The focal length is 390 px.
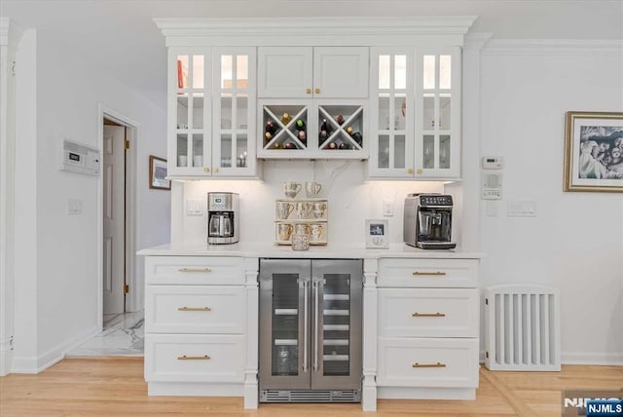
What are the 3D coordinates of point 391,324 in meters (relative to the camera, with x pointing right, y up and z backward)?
(0.50, -0.72, -2.44)

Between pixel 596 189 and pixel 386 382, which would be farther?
pixel 596 189

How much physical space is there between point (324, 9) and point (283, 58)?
410mm

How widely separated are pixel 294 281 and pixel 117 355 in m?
1.74

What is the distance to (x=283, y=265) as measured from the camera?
2.42 metres

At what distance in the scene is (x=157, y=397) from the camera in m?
2.50

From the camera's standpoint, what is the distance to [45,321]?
291 cm

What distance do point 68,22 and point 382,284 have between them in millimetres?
2816

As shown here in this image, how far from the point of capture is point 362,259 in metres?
2.43

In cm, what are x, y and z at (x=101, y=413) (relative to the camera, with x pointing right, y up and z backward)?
(-123, -120, -230)

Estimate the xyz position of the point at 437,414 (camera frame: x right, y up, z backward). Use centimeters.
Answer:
(75, -122, -232)

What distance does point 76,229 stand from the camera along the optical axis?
3.26 m

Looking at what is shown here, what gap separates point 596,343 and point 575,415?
36.1 inches

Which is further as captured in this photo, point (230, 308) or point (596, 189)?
point (596, 189)

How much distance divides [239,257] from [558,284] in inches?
95.8

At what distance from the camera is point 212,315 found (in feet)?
8.05

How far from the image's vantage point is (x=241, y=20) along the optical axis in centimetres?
265

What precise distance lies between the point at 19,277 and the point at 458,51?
3474mm

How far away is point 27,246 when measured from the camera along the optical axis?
2.83 metres

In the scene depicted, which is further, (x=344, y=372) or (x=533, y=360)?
(x=533, y=360)

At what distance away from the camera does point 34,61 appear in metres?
2.86
